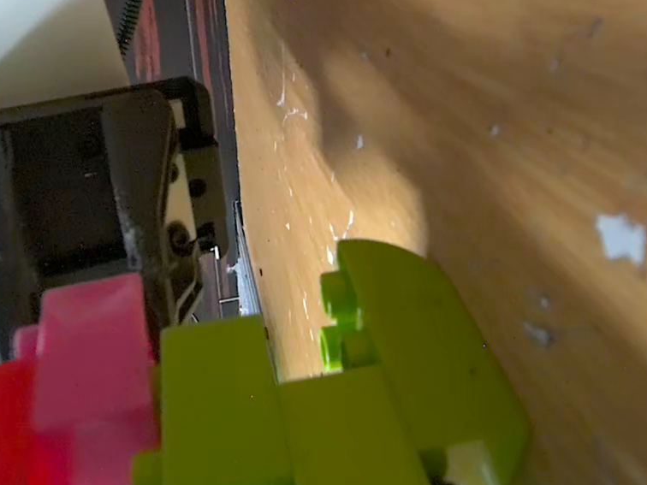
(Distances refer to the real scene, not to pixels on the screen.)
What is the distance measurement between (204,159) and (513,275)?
0.414 ft

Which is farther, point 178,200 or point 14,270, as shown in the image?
point 178,200

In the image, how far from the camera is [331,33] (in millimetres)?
167

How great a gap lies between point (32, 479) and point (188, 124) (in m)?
0.126

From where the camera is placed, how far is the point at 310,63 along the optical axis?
198mm

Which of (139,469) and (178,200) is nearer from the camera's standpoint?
(139,469)

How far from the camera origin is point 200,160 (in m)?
0.190

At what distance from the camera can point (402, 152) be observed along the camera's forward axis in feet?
0.413

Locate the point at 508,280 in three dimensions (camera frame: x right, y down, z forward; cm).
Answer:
(2.8, 0.5, 9.1)

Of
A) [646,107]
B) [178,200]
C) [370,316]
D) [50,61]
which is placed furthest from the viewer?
[178,200]

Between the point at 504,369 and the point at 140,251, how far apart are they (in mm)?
83

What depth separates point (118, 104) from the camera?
156mm

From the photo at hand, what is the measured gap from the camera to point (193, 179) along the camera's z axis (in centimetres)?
19.1

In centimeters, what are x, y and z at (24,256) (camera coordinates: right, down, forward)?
(-7.7, 0.3, 14.1)

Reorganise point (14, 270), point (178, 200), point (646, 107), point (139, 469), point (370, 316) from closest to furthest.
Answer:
point (646, 107)
point (139, 469)
point (370, 316)
point (14, 270)
point (178, 200)

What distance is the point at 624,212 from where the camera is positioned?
0.216 feet

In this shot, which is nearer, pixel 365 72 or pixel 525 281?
pixel 525 281

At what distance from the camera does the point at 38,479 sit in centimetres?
8.9

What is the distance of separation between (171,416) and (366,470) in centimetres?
3.0

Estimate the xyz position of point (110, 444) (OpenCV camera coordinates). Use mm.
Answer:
(-35, 31, 94)

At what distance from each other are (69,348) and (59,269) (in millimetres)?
68

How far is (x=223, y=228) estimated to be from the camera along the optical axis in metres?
0.205

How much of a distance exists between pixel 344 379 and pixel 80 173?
0.106m
